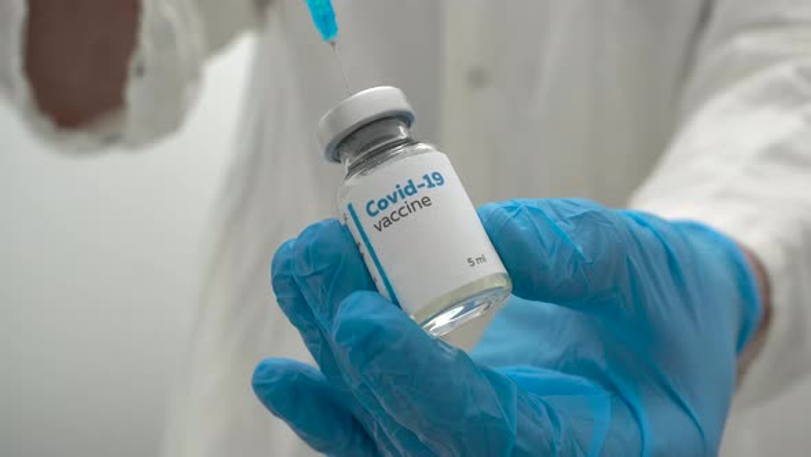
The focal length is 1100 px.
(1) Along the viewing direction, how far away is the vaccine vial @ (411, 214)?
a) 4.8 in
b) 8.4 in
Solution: b
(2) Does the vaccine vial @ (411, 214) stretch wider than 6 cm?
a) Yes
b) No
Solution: b
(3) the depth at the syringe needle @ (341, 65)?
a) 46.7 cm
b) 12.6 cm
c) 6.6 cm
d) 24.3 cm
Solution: d
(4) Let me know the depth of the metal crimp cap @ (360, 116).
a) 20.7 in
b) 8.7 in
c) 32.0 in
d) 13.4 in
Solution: b
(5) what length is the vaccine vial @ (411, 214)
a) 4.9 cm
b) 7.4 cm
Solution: a
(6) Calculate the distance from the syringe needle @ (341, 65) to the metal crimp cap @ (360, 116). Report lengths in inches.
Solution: 1.0 in
